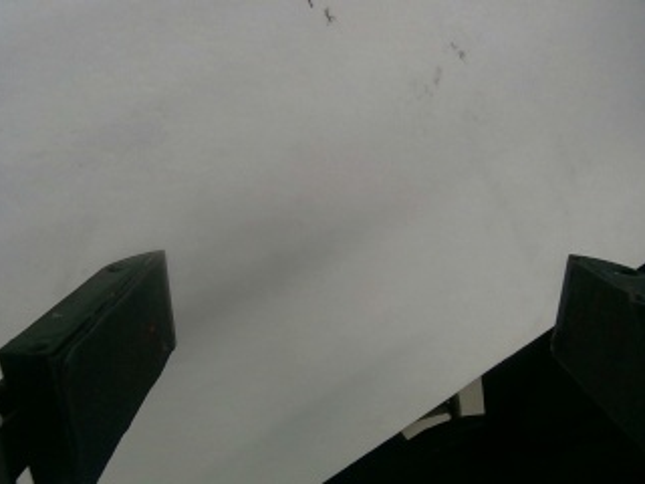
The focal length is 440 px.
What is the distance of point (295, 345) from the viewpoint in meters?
0.184

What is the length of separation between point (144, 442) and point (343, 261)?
4.16 inches

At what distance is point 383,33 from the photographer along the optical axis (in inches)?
6.84

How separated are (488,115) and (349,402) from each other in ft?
0.474

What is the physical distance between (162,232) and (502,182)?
15.7cm

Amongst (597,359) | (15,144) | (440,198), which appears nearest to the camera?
(597,359)

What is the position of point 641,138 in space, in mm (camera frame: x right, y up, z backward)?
(172, 56, -235)

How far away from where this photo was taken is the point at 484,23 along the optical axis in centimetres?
18.9

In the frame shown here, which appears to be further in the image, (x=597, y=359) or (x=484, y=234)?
(x=484, y=234)

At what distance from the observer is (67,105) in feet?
0.475

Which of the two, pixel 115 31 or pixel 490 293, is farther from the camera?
pixel 490 293

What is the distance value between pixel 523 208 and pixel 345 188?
9.9 cm

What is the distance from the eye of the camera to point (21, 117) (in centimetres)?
14.1

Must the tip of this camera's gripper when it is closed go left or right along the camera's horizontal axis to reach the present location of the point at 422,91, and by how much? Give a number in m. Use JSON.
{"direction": "right", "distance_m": 0.033}

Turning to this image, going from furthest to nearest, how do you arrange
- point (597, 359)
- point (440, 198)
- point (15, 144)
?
point (440, 198)
point (15, 144)
point (597, 359)

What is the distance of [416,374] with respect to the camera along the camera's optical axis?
208mm

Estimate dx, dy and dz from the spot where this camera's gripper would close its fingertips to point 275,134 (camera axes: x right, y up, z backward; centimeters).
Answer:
(-2.7, 4.9, -5.4)

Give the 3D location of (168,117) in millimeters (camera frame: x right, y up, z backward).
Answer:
(-55, 44, -155)

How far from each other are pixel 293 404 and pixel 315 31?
15.1 centimetres

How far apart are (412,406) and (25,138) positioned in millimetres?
193

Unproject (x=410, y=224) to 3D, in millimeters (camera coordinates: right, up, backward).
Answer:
(39, 8, -195)

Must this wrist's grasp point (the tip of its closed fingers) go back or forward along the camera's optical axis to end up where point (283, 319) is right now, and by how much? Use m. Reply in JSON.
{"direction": "forward", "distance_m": 0.067}

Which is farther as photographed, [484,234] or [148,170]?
[484,234]

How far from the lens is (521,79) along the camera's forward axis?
0.659 feet

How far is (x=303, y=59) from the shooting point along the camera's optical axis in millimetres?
165

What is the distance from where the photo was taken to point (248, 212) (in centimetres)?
16.9

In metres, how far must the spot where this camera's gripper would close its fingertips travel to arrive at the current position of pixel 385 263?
0.082
